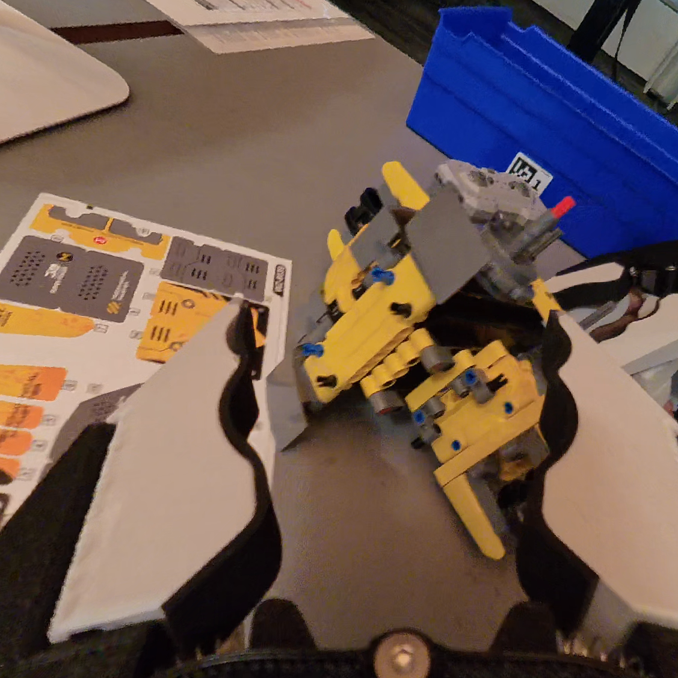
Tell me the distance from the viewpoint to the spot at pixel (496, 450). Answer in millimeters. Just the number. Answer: 187
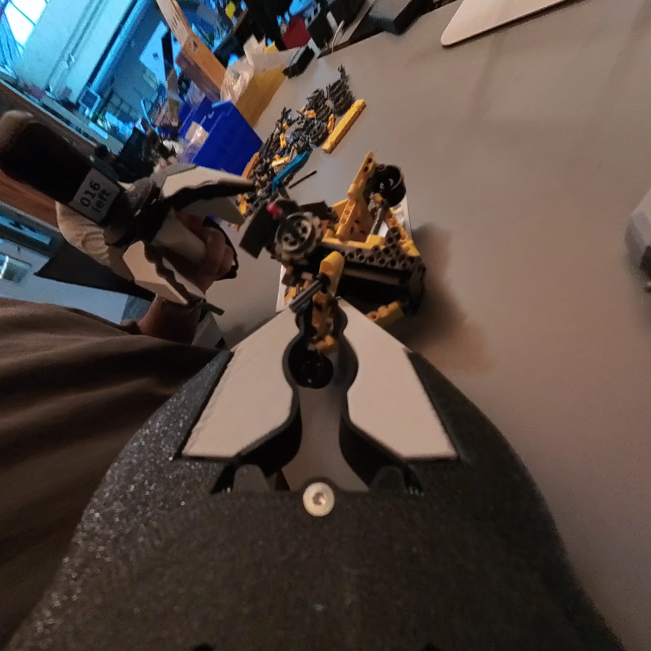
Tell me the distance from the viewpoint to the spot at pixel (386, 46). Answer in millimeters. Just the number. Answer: 455
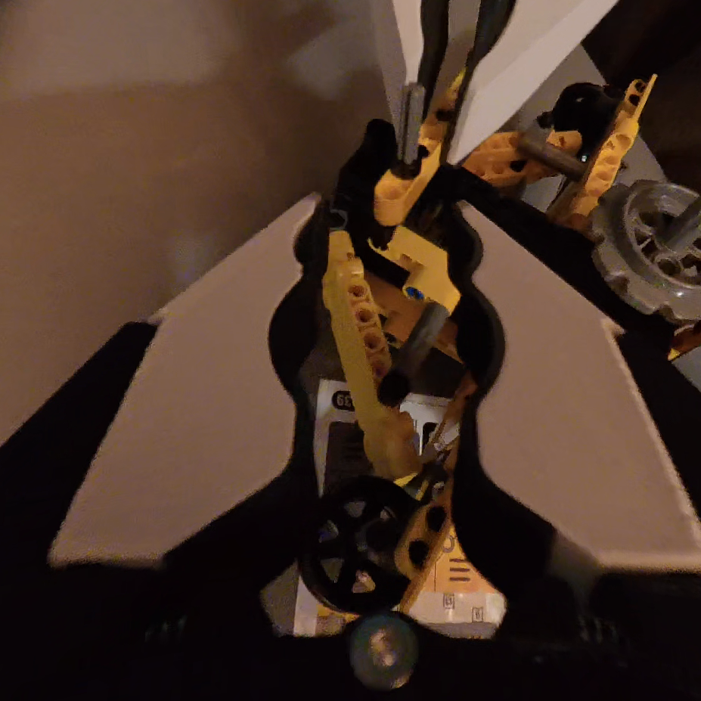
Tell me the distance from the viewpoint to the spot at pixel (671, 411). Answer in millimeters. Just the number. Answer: 79
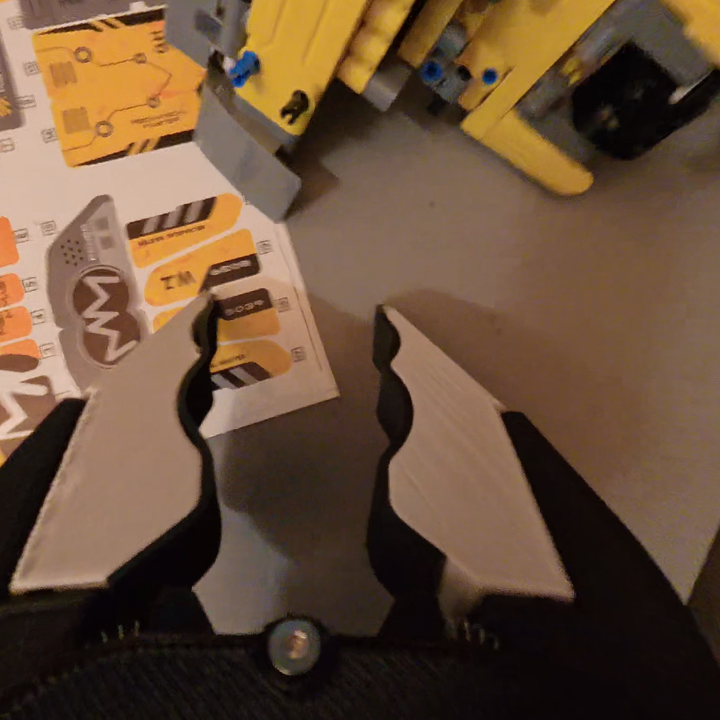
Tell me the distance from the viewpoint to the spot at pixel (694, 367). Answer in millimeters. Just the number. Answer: 186
